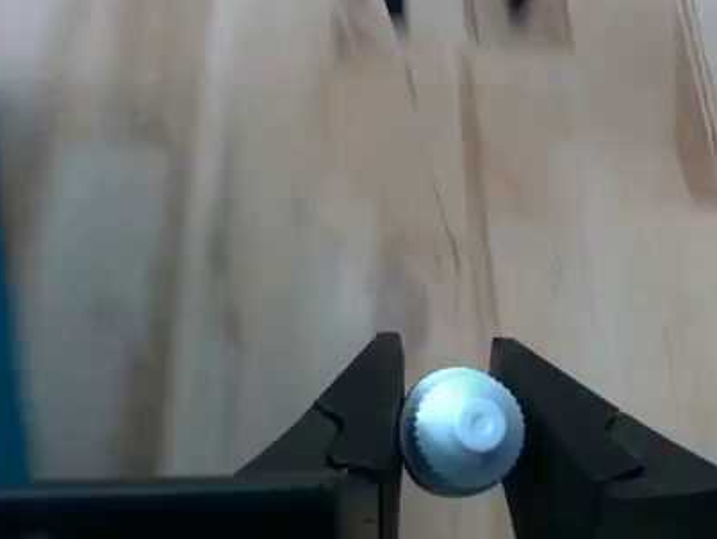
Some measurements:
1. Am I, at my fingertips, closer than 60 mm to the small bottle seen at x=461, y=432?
yes
